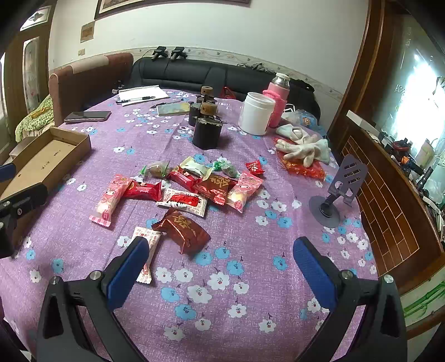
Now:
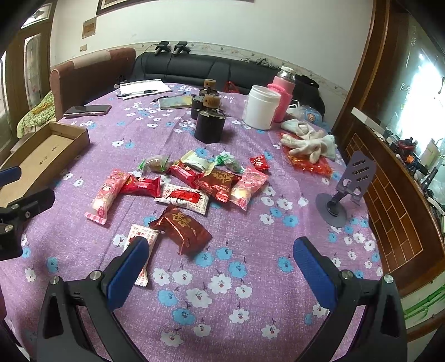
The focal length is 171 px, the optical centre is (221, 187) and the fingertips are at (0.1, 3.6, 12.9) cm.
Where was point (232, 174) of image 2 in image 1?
[228, 179]
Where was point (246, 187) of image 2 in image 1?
[242, 191]
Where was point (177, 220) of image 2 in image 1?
[178, 222]
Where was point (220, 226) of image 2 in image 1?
[218, 227]
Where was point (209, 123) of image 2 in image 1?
[206, 130]
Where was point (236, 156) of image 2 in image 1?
[232, 162]
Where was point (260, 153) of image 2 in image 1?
[255, 158]
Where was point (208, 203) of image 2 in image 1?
[206, 206]
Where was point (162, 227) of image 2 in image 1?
[164, 229]
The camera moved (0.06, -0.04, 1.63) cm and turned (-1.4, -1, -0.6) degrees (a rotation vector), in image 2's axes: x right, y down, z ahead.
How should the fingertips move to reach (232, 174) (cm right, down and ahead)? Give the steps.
Same point in image 1: (228, 179)
Lens distortion: small
With the camera's turn undone = (228, 179) rotated by (1.4, 1, 0.6) degrees = (231, 175)
Disparity in x = 231 - 232 = -1 px, too small to triangulate
Depth ≈ 26.3 cm
Right of the camera = (x - centre x) · depth / focal length = (232 - 221) · 26.3 / 171 = 1.7 cm
Down from the camera = (y - centre y) · depth / focal length = (174 - 187) · 26.3 / 171 = -2.0 cm
From the fingertips = (right, down, depth) - fingertips = (1.7, -2.0, 26.3) - (0.1, 3.6, 12.9) = (1.6, -5.6, 13.4) cm
Between the fingers? no
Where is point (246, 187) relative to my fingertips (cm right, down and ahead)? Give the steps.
Same point in image 1: (242, 191)
Lens distortion: small
With the camera's turn undone = (242, 191) rotated by (1.4, 1, 0.6) degrees = (245, 187)
Disparity in x = 245 - 246 = -1 px, too small to triangulate
Depth ≈ 25.1 cm
Right of the camera = (x - centre x) · depth / focal length = (246 - 221) · 25.1 / 171 = 3.7 cm
Down from the camera = (y - centre y) · depth / focal length = (187 - 187) · 25.1 / 171 = 0.0 cm
From the fingertips = (right, down, depth) - fingertips = (3.7, 0.0, 25.1) - (0.1, 3.6, 12.9) = (3.6, -3.6, 12.2) cm
Between the fingers? no
